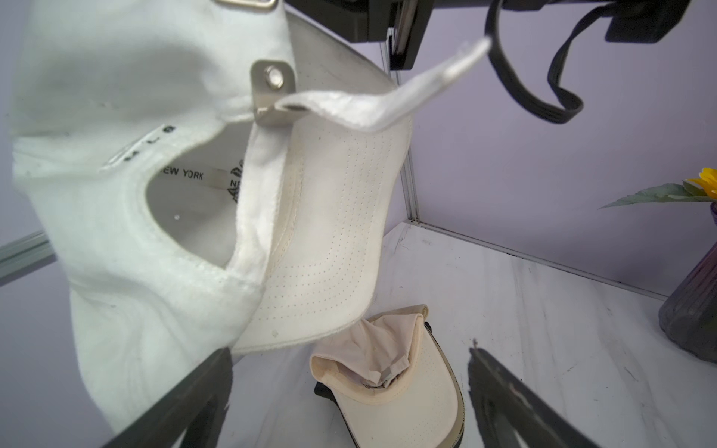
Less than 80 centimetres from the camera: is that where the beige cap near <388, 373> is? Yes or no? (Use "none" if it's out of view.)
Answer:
Yes.
